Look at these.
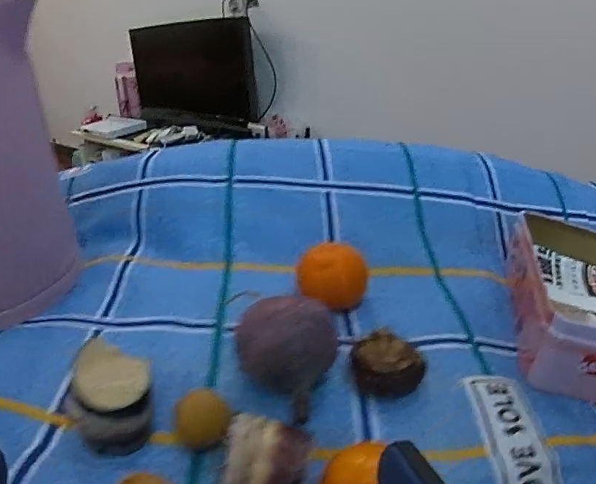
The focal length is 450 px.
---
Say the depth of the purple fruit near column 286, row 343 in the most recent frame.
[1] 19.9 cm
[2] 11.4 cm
1
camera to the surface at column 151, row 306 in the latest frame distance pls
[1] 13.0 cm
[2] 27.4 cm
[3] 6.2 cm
2
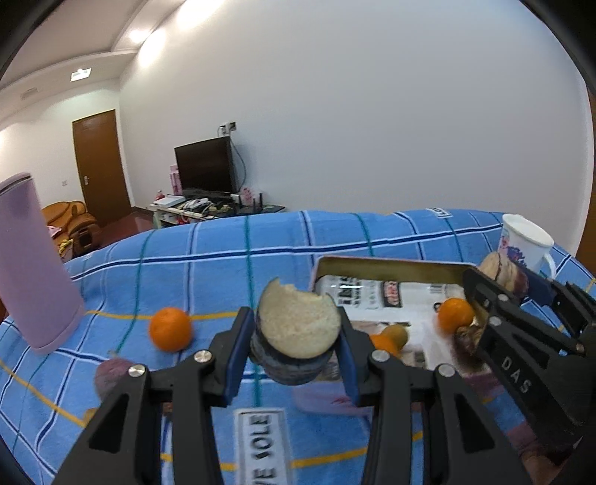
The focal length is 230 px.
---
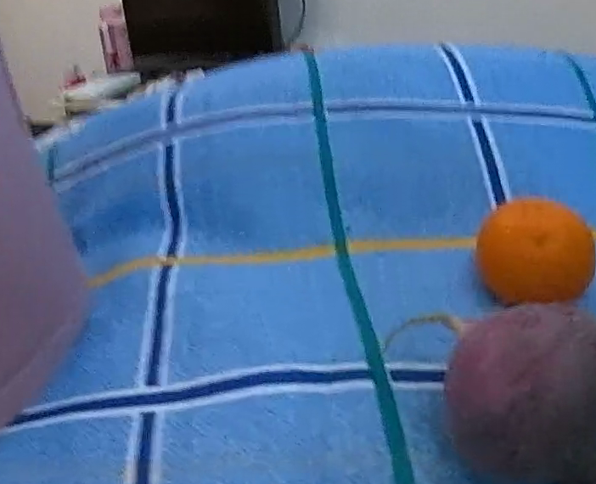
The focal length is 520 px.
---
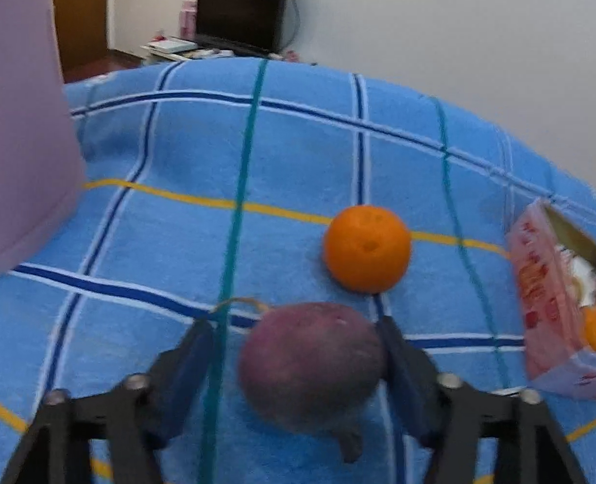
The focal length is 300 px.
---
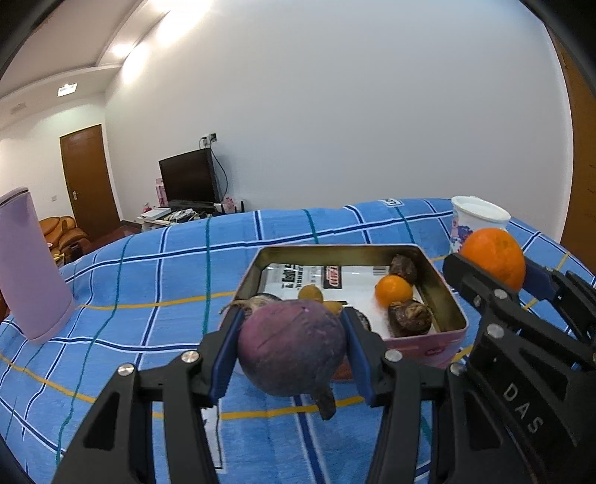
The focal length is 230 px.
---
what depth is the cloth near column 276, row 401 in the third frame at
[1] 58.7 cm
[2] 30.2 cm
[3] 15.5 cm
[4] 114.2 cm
3
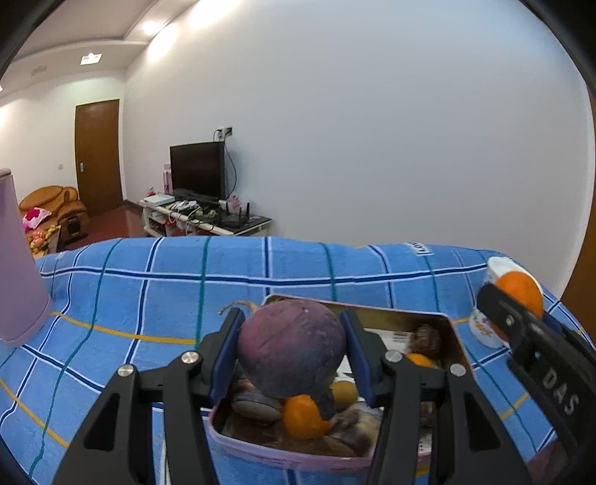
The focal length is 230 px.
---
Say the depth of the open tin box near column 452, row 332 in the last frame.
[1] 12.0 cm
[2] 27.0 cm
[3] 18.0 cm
3
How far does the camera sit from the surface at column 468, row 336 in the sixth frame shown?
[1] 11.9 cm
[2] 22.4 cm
2
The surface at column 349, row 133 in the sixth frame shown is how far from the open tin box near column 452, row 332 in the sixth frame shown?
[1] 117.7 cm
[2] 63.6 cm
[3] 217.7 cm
1
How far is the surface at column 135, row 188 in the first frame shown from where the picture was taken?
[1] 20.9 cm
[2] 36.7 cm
2
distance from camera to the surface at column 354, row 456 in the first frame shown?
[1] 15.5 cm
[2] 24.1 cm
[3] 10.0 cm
1
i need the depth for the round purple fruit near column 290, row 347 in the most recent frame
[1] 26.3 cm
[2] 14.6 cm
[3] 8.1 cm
3
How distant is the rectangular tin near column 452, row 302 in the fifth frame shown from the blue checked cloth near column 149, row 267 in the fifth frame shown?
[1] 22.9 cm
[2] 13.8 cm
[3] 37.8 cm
3
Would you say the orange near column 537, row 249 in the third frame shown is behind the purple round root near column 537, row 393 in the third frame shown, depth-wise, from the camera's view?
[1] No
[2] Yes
2
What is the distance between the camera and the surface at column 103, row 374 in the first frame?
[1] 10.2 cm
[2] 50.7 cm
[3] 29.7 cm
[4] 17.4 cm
4
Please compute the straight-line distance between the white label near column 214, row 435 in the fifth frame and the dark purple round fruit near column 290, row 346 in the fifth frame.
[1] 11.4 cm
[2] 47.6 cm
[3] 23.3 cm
1
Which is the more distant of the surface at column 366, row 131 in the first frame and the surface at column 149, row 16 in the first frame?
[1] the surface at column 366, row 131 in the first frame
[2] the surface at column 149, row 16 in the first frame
2
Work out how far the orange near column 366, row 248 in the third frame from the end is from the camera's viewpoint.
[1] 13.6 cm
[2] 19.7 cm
1
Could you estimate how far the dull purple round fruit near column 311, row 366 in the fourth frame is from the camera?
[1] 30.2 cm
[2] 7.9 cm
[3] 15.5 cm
2
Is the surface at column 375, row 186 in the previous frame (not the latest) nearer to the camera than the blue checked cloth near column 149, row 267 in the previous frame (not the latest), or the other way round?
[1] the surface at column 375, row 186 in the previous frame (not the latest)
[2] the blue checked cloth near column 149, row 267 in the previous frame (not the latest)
2
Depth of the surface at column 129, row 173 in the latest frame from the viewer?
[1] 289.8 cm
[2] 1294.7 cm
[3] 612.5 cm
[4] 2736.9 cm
1
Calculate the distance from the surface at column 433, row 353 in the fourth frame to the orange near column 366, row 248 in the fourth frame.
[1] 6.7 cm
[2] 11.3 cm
1
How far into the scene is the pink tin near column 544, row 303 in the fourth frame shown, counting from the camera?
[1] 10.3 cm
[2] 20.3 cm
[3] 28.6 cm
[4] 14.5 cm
4
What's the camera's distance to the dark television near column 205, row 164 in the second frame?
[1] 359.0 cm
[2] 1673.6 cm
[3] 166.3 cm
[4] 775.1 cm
3
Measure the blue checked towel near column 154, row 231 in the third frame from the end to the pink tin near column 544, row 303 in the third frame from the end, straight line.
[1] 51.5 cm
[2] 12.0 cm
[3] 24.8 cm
3
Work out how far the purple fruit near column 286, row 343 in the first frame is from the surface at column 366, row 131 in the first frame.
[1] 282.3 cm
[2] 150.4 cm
2
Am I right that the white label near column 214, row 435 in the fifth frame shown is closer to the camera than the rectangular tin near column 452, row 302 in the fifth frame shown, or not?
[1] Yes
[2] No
1
